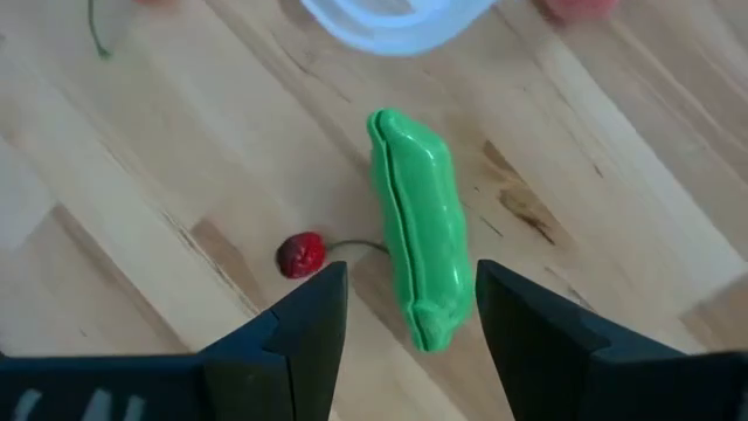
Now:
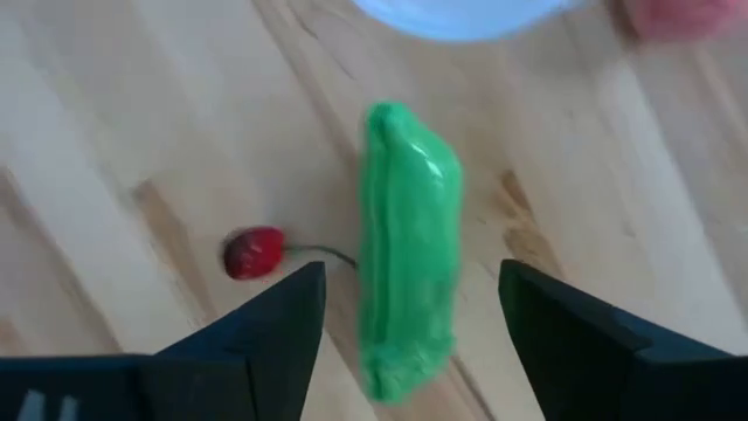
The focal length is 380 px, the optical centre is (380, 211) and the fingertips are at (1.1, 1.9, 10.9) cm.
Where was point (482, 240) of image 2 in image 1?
[480, 205]
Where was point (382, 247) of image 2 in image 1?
[402, 224]
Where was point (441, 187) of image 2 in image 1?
[436, 166]
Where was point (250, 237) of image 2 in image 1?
[295, 242]
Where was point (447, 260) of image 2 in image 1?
[456, 223]
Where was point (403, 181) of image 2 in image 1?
[405, 167]
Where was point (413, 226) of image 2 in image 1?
[423, 200]
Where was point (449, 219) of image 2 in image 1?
[449, 191]
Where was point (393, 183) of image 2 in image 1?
[398, 170]
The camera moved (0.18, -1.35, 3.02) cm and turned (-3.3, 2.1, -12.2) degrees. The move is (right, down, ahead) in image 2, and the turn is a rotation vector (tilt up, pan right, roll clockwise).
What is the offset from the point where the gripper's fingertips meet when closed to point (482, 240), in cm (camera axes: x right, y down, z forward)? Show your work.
Match in image 1: (480, 205)
Lens distortion: small
Corrected for the turn = (480, 205) rotated by (3.3, -2.1, 12.2) degrees = (467, 203)
Disparity in y = 203 - 240 = -37 px
Pixels from centre = 203 - 211 = -8 px
Depth = (focal length * move down - pixels from centre * move ahead) / disparity = (380 * (-1.35) - (-8) * 3.02) / (-37) = (-513 - (-24.16)) / (-37) = -488.84 / (-37) = 13.2 cm
Right of the camera = (x - centre x) * depth / focal length = (482 - 380) * 13.2 / 380 = 3.5 cm
Down from the camera = (y - centre y) * depth / focal length = (240 - 211) * 13.2 / 380 = 1.0 cm
Offset = (right, down, depth) - fingertips = (3.5, 1.0, 13.2) - (1.1, 1.9, 10.9) = (2.4, -0.9, 2.3) cm
If I closed now, would that point be between the fingertips? no
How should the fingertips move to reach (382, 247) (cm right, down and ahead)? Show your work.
Match in image 1: (402, 224)
Lens distortion: small
Corrected for the turn = (402, 224) rotated by (3.3, -2.1, 12.2) degrees = (387, 205)
Disparity in y = 205 - 247 = -42 px
Pixels from centre = 205 - 211 = -6 px
Depth = (focal length * move down - pixels from centre * move ahead) / disparity = (380 * (-1.35) - (-6) * 3.02) / (-42) = (-513 - (-18.12)) / (-42) = -494.88 / (-42) = 11.8 cm
Right of the camera = (x - centre x) * depth / focal length = (382 - 380) * 11.8 / 380 = 0.1 cm
Down from the camera = (y - centre y) * depth / focal length = (247 - 211) * 11.8 / 380 = 1.1 cm
Offset = (right, down, depth) - fingertips = (0.1, 1.1, 11.8) - (1.1, 1.9, 10.9) = (-1.0, -0.8, 0.9) cm
If I closed now, would that point be between the fingertips? maybe
